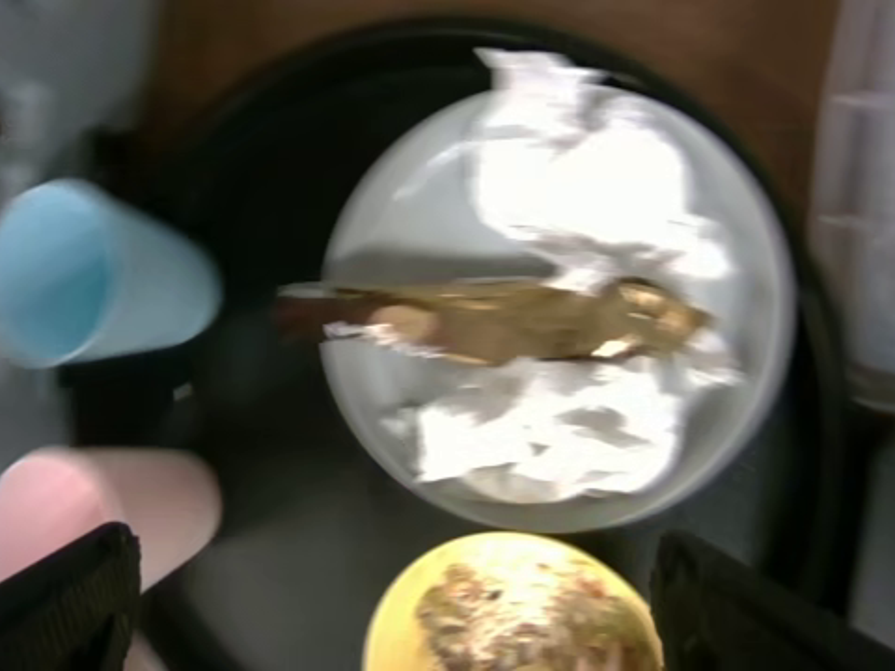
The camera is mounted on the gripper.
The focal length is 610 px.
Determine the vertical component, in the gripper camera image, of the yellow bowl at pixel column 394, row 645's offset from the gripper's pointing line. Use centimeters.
16.9 centimetres down in the wrist view.
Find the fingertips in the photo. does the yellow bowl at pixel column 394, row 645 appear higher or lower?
The yellow bowl at pixel column 394, row 645 is lower in the photo.
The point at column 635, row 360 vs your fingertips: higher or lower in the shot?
The point at column 635, row 360 is higher in the shot.
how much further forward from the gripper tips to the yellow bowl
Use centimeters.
Approx. 11.7 centimetres.
